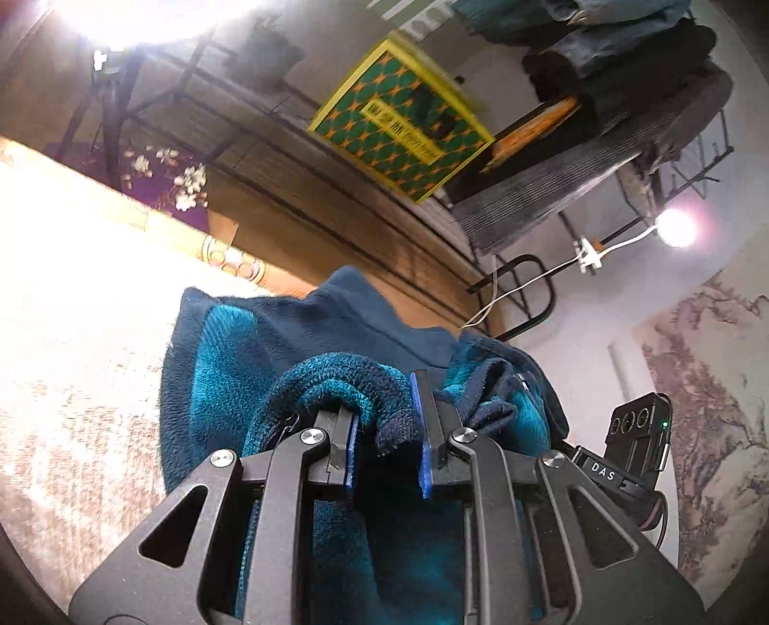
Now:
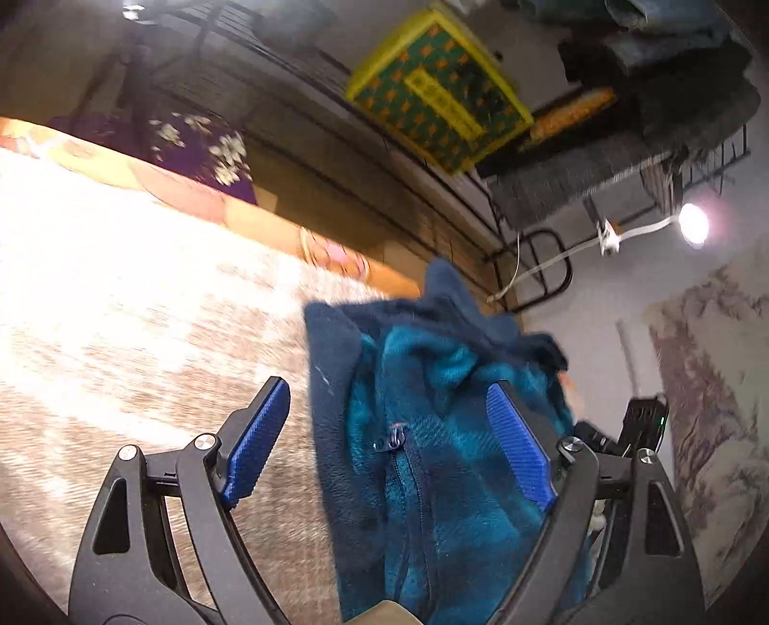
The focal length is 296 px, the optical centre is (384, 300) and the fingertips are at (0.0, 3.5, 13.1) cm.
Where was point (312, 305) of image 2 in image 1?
[185, 291]
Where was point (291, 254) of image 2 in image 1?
[189, 255]
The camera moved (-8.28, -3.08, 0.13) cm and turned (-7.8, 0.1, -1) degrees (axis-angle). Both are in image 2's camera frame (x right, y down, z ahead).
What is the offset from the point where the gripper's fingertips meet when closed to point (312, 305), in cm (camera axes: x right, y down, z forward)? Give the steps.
Match in image 1: (185, 291)
Lens distortion: too large to triangulate
Estimated depth ~ 15.5 cm
Right of the camera = (x - centre x) * depth / focal length = (312 - 384) * 15.5 / 296 = -3.8 cm
Down from the camera = (y - centre y) * depth / focal length = (305 - 300) * 15.5 / 296 = 0.3 cm
Offset = (right, down, depth) - fingertips = (-3.8, 0.3, 15.5) - (0.0, 3.5, 13.1) = (-3.8, -3.2, 2.4) cm
Would the fingertips close on that exact spot? no
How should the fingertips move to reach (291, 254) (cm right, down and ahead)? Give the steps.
Match in image 1: (189, 255)
Lens distortion: too large to triangulate
Estimated depth ~ 16.8 cm
Right of the camera ~ -5.5 cm
Down from the camera ~ -2.7 cm
Offset = (right, down, depth) - fingertips = (-5.5, -2.7, 16.8) - (0.0, 3.5, 13.1) = (-5.5, -6.2, 3.7) cm
Would the fingertips close on that exact spot? no
